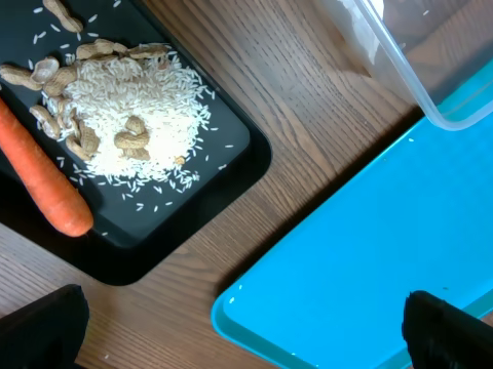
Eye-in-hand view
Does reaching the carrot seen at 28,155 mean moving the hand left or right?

left

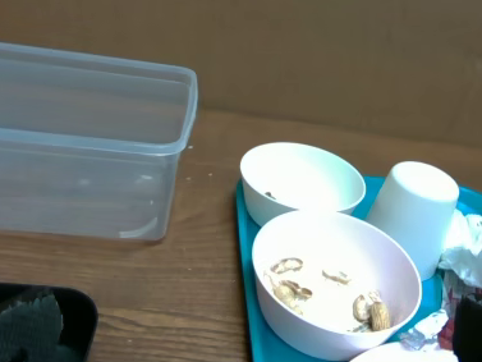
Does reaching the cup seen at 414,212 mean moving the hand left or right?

right

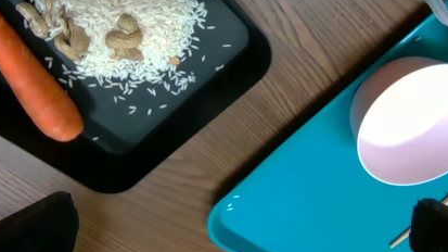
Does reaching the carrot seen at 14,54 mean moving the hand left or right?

left

